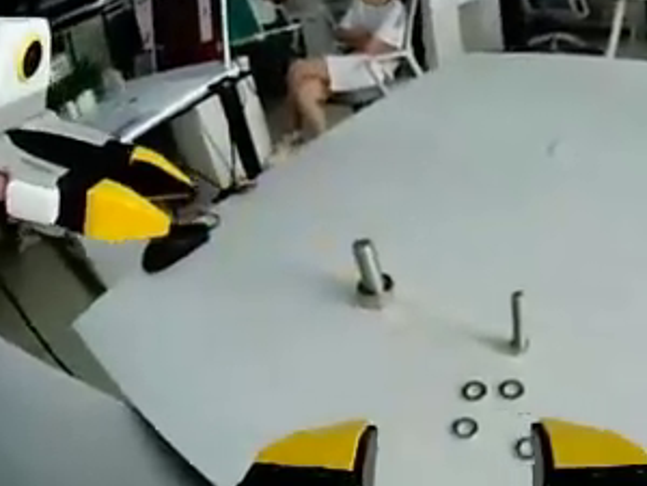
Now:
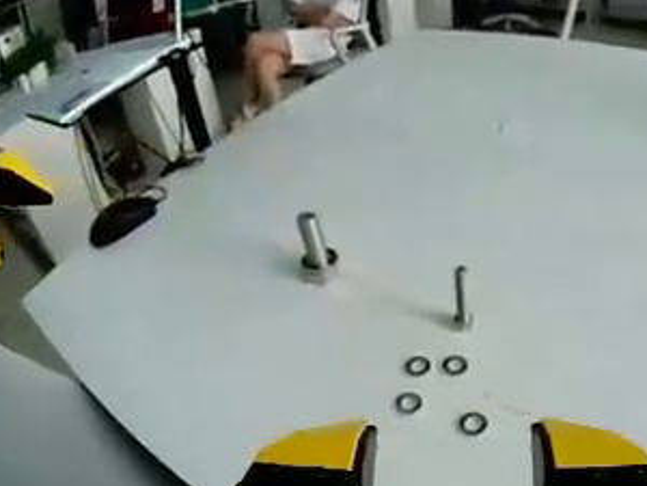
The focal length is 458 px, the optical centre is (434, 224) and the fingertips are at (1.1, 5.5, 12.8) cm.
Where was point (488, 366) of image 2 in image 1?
[544, 389]
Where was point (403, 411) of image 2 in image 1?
[459, 435]
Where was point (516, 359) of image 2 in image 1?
[570, 381]
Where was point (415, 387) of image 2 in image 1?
[471, 412]
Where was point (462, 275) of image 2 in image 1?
[519, 299]
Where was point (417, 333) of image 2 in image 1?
[473, 358]
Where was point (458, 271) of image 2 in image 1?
[514, 295]
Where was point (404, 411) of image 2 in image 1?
[460, 435]
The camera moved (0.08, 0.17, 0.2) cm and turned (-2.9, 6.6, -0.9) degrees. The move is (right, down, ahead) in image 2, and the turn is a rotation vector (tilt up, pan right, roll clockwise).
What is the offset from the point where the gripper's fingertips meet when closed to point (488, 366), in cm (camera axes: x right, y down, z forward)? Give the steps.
Match in image 1: (544, 389)
Lens distortion: too large to triangulate
Estimated depth ≈ 31.7 cm
Right of the camera ≈ 3.8 cm
Down from the camera ≈ 10.1 cm
Offset = (right, down, depth) − fingertips = (3.8, 10.1, 31.7) − (1.1, 5.5, 12.8) = (2.7, 4.6, 18.9) cm
Would closing now pinch that exact spot? no
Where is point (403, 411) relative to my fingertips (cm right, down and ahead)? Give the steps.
Match in image 1: (459, 435)
Lens distortion: too large to triangulate
Estimated depth ≈ 29.2 cm
Right of the camera ≈ -2.2 cm
Down from the camera ≈ 12.6 cm
Offset = (right, down, depth) − fingertips = (-2.2, 12.6, 29.2) − (1.1, 5.5, 12.8) = (-3.3, 7.1, 16.4) cm
Would closing now pinch that exact spot? no
